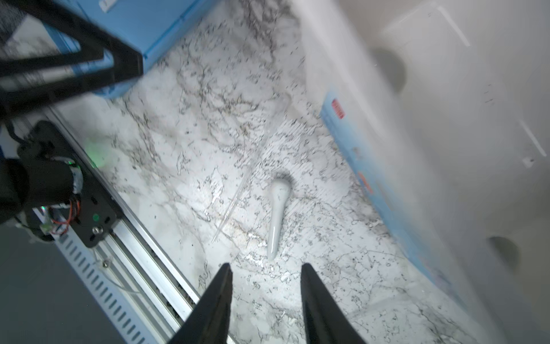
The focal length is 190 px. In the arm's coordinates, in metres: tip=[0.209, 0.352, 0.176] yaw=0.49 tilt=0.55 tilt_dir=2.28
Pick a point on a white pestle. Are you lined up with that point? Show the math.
White pestle: pixel (279, 195)
Going straight down, the gripper lands at: (280, 216)
Gap right in the picture ≈ 0.000 m
Gap up in the picture ≈ 0.026 m
Picture right, in the arm's axes = (cos(yaw), sin(yaw)) = (cos(0.49), sin(0.49)) = (0.882, 0.471)
Picture up, in the arm's axes = (-sin(yaw), cos(yaw)) = (-0.471, 0.882)
Move = gap right × picture right + gap up × picture up = 0.000 × (0.882, 0.471) + 0.026 × (-0.471, 0.882) = (-0.012, 0.023) m
Goal = tip + move = (0.209, 0.352) + (-0.012, 0.023) = (0.197, 0.375) m
Length of the move = √((-0.012)² + 0.023²) = 0.026 m
Lined up (within 0.02 m)? 0.026 ≥ 0.02, so no
